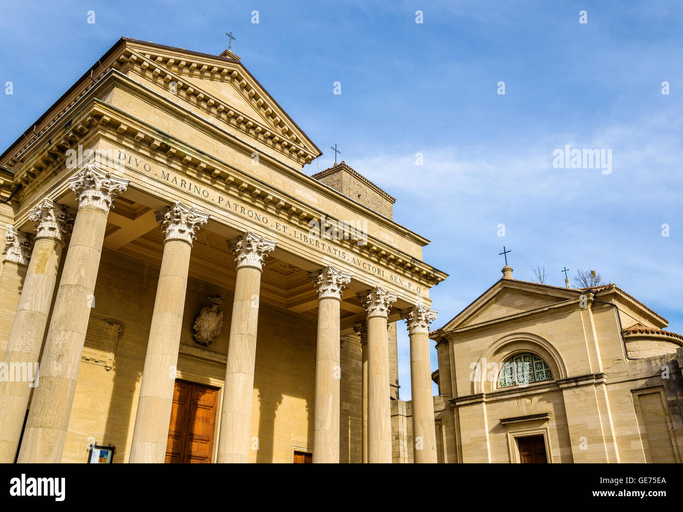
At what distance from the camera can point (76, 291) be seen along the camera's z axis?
1126 centimetres

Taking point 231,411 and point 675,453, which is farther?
point 675,453

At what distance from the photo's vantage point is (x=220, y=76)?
1840 centimetres

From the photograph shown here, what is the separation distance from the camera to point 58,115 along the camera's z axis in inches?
714

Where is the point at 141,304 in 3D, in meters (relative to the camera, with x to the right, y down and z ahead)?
(-6.23, 1.52, 17.01)

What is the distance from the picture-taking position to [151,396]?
11.6m

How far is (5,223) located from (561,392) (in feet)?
66.7

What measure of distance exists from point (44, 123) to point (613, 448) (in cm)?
2331

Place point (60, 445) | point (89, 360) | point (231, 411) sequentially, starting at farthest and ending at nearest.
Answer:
1. point (89, 360)
2. point (231, 411)
3. point (60, 445)

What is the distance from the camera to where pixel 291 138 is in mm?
20067

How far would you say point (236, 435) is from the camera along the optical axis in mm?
12656

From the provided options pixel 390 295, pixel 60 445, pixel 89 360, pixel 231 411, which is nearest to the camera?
pixel 60 445

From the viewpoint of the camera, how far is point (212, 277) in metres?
18.9

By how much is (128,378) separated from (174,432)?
2.14m

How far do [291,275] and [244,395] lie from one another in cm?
717

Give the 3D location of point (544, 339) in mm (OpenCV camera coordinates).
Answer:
(8668, 3544, 23323)

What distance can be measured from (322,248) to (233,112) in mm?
5657

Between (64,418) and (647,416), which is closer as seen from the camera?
(64,418)

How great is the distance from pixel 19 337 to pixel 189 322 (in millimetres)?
6129

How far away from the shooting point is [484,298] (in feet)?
84.9

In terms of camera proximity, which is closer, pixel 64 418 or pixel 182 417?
pixel 64 418

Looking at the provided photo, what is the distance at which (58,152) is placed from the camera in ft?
44.2

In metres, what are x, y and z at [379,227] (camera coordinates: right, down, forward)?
(1.35, -1.02, 19.57)
